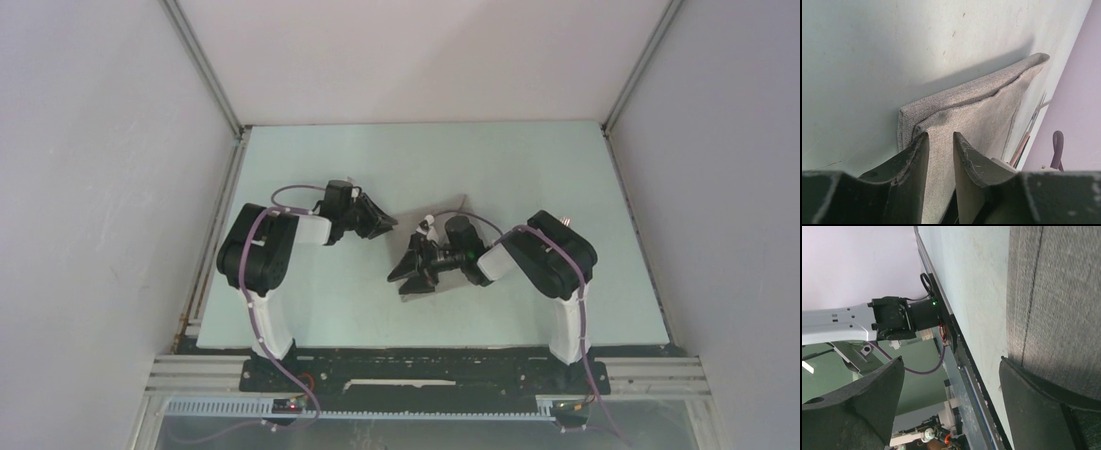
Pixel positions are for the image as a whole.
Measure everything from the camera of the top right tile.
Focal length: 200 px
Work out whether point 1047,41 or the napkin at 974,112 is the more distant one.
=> Of point 1047,41 and the napkin at 974,112, the one sitting further away is point 1047,41.
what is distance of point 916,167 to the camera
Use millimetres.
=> In camera coordinates, point 916,167 has a depth of 99 millimetres.
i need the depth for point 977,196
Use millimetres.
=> The range from the camera to point 977,196 is 54 millimetres.
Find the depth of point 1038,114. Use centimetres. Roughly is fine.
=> The range from the camera to point 1038,114 is 58 centimetres.
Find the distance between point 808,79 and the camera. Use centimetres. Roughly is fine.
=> Relative to the camera, point 808,79 sits at a depth of 8 centimetres.
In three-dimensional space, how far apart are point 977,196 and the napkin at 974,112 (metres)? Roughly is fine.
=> The segment joining point 977,196 and the napkin at 974,112 has a length of 0.15 metres.
